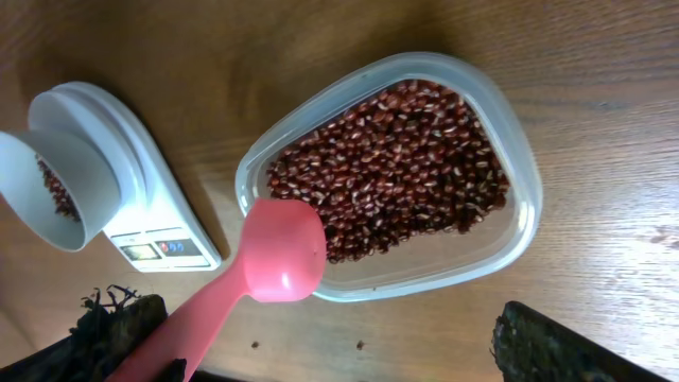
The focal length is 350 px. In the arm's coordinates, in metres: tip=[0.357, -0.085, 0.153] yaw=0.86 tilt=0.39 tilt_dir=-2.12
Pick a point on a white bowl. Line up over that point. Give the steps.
White bowl: at (76, 163)
Going straight down, the gripper lands at: (420, 155)
Offset right in the picture: about -0.281 m
Offset up in the picture: about -0.041 m
Picture right, in the arm's axes = (cos(yaw), sin(yaw)) = (cos(0.86), sin(0.86)) = (0.652, 0.758)
Picture up, in the arm's axes = (-sin(yaw), cos(yaw)) = (-0.758, 0.652)
Move = offset right * picture right + offset up * picture up = -0.281 * (0.652, 0.758) + (-0.041) * (-0.758, 0.652) = (-0.152, -0.240) m
New position = tip + move = (0.357, -0.085) + (-0.152, -0.240) = (0.205, -0.325) m
Distance to move = sqrt((-0.152)^2 + (-0.240)^2) = 0.284 m
Lined up already (within 0.02 m)? 0.284 >= 0.02, so no
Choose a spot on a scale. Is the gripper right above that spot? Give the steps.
Scale: at (154, 231)
Going straight down, the gripper lands at: (420, 155)
Offset right in the picture: about -0.274 m
Offset up in the picture: about -0.138 m
Picture right, in the arm's axes = (cos(yaw), sin(yaw)) = (cos(0.86), sin(0.86)) = (0.652, 0.758)
Picture up, in the arm's axes = (-sin(yaw), cos(yaw)) = (-0.758, 0.652)
Move = offset right * picture right + offset up * picture up = -0.274 * (0.652, 0.758) + (-0.138) * (-0.758, 0.652) = (-0.074, -0.298) m
New position = tip + move = (0.357, -0.085) + (-0.074, -0.298) = (0.283, -0.383) m
Distance to move = sqrt((-0.074)^2 + (-0.298)^2) = 0.307 m
Lined up (within 0.02 m)? 0.307 >= 0.02, so no
